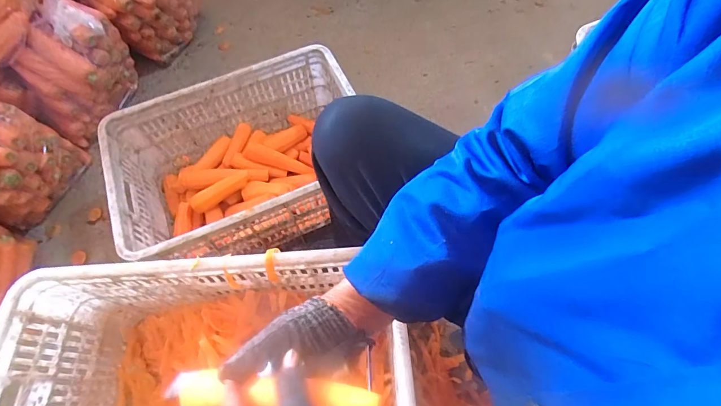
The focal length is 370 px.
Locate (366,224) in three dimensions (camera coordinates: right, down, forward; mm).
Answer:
(7, 28, 490)

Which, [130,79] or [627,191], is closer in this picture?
[627,191]

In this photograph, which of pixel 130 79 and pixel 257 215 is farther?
pixel 130 79

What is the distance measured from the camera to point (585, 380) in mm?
232

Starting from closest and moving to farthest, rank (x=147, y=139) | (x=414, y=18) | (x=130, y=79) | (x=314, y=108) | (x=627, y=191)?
1. (x=627, y=191)
2. (x=147, y=139)
3. (x=314, y=108)
4. (x=130, y=79)
5. (x=414, y=18)

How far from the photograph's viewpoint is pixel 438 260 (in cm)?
34.6

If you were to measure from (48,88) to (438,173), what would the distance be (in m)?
1.117

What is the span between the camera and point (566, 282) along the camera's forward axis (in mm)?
229

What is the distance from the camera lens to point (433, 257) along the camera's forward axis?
1.139ft

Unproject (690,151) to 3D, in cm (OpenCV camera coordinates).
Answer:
(14.0, -2.2, 16.0)

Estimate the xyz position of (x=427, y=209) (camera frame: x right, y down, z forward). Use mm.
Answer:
(66, 7, 363)

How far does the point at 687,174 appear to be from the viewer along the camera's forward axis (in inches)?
6.47

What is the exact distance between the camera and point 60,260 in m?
0.916

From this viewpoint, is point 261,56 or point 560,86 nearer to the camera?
point 560,86

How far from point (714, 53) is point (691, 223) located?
72 millimetres

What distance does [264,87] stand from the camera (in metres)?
0.890

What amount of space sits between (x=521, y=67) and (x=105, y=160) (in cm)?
112.9

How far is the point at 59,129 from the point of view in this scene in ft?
3.428

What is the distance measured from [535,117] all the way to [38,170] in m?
1.125

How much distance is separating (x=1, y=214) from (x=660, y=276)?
119.7 centimetres

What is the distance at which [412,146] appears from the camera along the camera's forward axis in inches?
18.10

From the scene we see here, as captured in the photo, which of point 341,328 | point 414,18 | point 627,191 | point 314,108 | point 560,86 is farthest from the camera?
point 414,18

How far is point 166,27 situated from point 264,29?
33.5 cm
